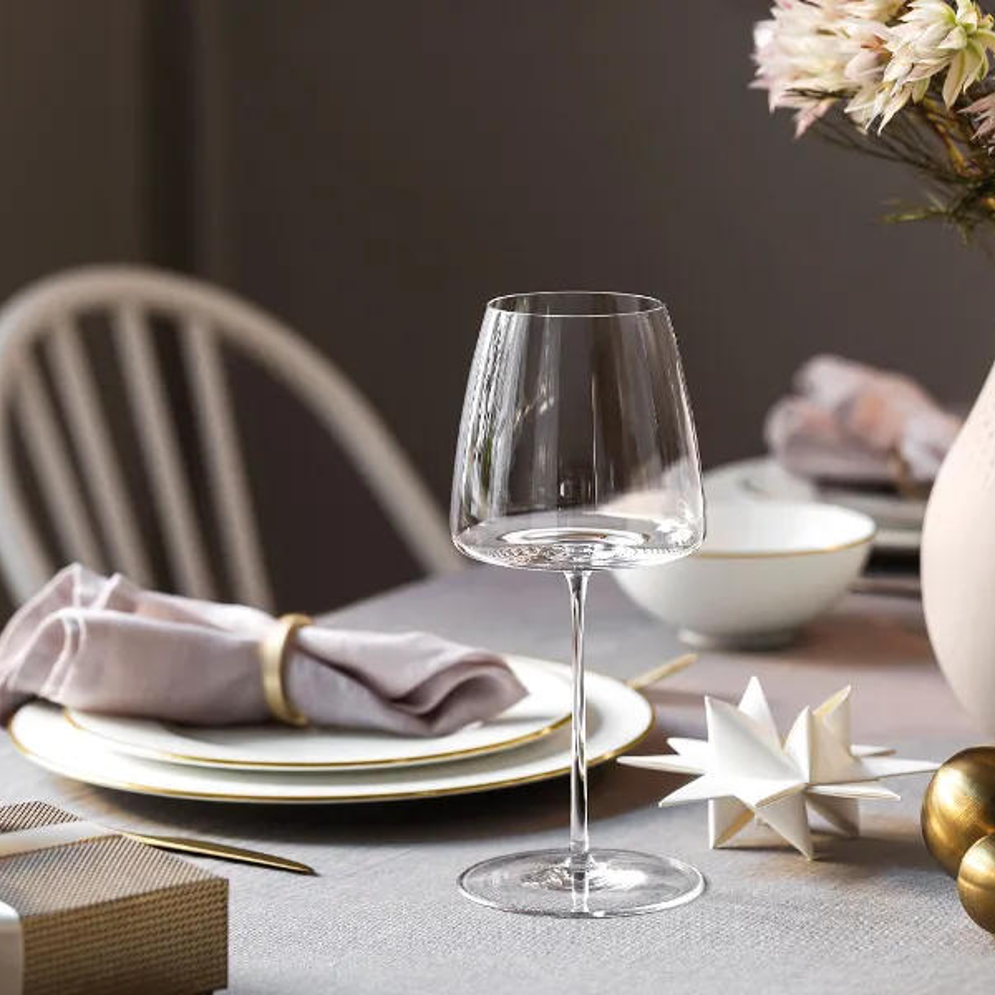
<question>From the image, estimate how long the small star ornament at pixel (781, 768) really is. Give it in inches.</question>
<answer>4.7</answer>
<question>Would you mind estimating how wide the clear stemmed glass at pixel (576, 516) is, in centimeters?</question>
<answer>8.8</answer>
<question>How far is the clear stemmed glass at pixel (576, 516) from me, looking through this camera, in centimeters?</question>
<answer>109.4</answer>
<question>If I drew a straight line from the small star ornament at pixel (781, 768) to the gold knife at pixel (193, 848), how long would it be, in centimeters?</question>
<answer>22.6</answer>
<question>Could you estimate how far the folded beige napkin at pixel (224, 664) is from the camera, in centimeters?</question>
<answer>128.8</answer>
